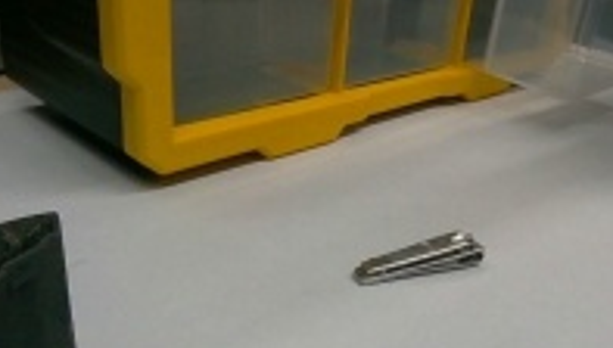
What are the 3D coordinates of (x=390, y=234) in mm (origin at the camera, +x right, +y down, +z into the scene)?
(38, 28, 304)

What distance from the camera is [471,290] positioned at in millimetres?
265

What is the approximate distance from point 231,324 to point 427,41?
28.2 cm

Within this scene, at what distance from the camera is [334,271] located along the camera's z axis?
27.2cm

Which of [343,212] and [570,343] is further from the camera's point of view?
[343,212]

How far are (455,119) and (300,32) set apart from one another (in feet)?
0.46

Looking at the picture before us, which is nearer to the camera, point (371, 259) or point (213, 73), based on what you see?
point (371, 259)

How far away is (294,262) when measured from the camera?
0.28 m

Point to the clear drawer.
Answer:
[570,17]

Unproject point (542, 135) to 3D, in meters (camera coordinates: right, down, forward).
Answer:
(0.156, -0.025, 0.441)

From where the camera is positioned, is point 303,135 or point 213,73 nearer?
point 213,73

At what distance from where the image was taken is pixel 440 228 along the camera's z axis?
31.1 centimetres

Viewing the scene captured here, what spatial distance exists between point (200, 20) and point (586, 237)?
0.21 meters

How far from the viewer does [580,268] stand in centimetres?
28.5

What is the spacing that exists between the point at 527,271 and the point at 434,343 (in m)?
0.07

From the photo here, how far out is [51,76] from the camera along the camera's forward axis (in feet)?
1.18

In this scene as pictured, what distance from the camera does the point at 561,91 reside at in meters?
0.43

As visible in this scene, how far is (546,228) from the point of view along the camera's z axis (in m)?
0.32
